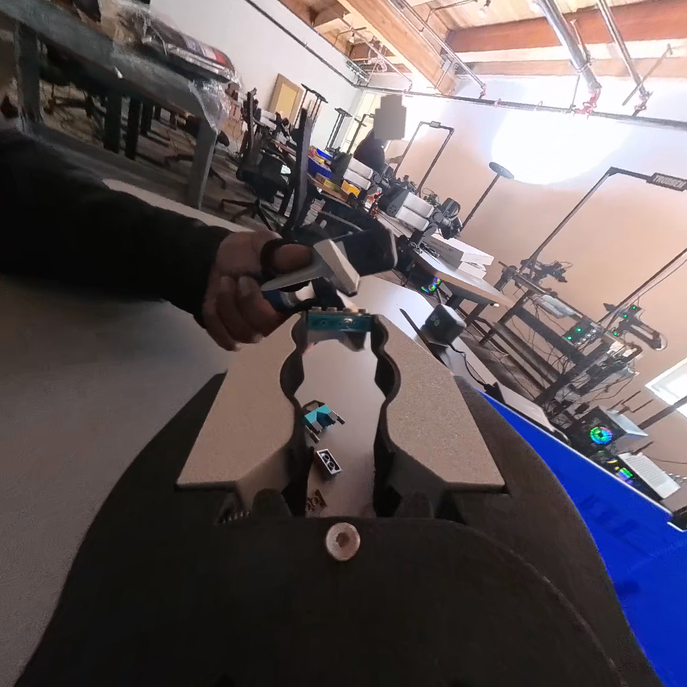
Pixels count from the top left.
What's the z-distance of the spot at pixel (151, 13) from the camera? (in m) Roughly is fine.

1.2 metres

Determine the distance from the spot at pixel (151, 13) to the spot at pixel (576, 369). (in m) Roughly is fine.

3.3 metres

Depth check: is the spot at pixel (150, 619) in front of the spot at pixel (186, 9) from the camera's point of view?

yes

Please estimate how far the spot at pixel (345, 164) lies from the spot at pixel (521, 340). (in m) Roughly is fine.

2.7 metres

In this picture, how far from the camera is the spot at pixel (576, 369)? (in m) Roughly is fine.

2.4 metres

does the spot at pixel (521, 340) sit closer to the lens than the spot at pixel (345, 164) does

no

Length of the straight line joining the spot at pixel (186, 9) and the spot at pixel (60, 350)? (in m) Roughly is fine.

7.1 metres

